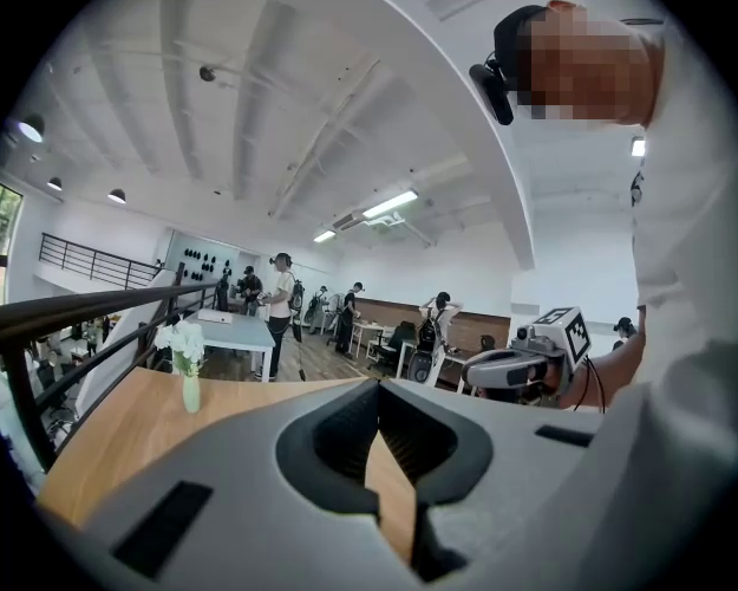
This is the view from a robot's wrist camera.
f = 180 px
farther from camera: the spot at column 281, row 218 or the spot at column 445, row 325?

The spot at column 281, row 218

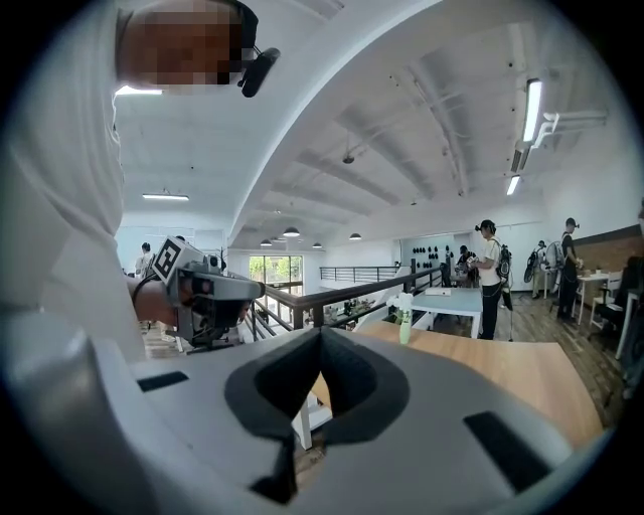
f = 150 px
farther from camera: the spot at column 304, row 122 or the spot at column 358, row 222?

The spot at column 358, row 222

